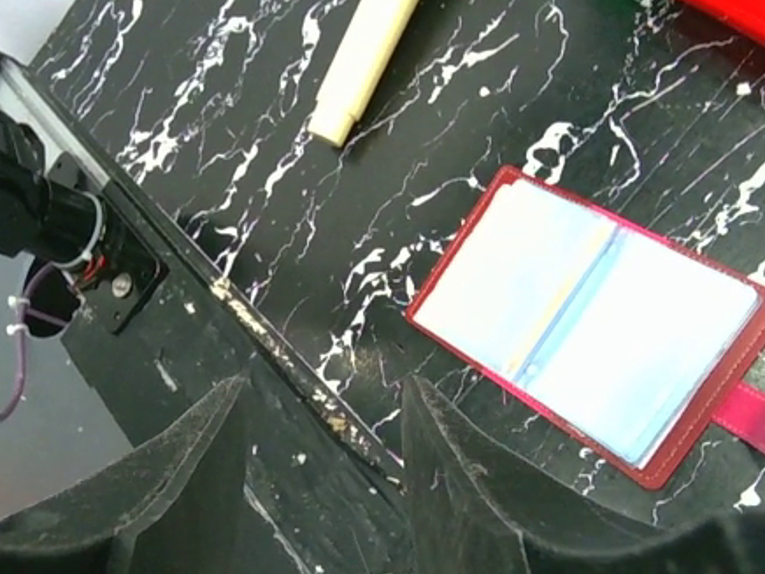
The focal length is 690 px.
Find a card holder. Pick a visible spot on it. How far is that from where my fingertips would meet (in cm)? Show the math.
Where the fingertips would meet: at (323, 395), depth ≈ 14.9 cm
Card holder: at (604, 323), depth ≈ 33.3 cm
Forward = object depth - fingertip depth = 33.3 - 14.9 = 18.4 cm
Right of the fingertips ≈ 13.4 cm
Down from the fingertips ≈ -1.0 cm
Distance = sqrt(forward^2 + right^2 + down^2) = sqrt(18.4^2 + 13.4^2 + (-1.0)^2) = 22.8 cm
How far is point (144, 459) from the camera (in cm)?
9.7
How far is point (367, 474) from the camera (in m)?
0.393
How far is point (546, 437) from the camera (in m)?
0.342
